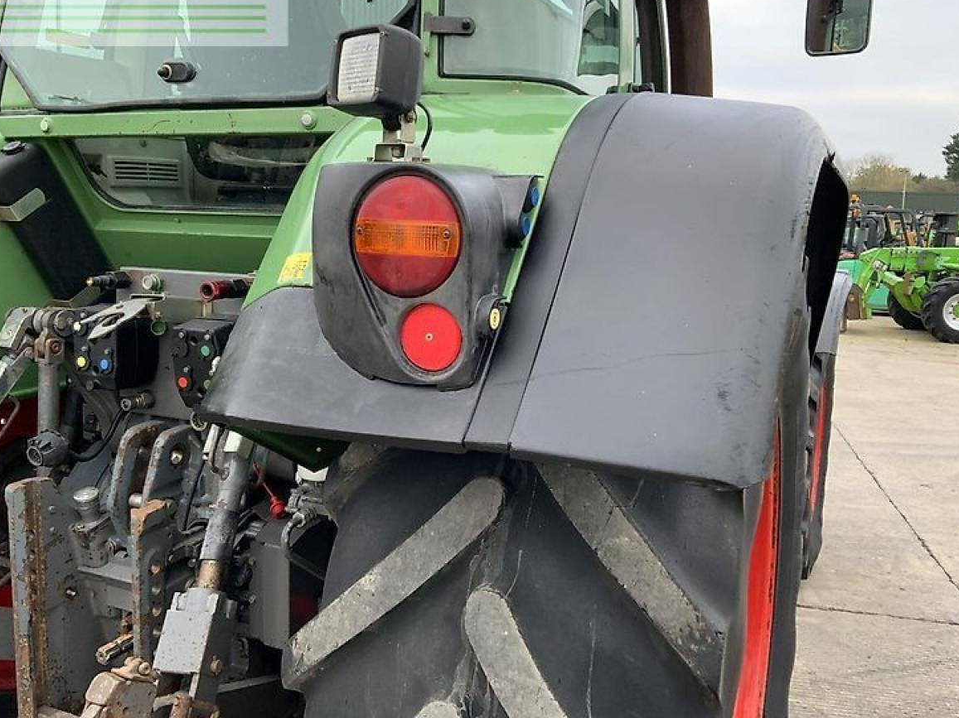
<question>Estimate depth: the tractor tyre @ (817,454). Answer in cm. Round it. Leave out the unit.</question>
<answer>415</answer>
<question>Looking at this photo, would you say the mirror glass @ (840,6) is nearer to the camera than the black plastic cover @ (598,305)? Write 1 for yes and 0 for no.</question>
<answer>0</answer>
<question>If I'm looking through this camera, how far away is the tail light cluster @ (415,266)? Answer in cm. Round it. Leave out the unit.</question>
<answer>184</answer>
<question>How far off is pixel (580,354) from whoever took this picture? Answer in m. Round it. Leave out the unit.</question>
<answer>1.84</answer>
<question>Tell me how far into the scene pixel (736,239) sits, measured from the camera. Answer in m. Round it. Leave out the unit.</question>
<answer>1.88</answer>
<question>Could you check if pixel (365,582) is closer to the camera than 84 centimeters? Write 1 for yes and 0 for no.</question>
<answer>0</answer>
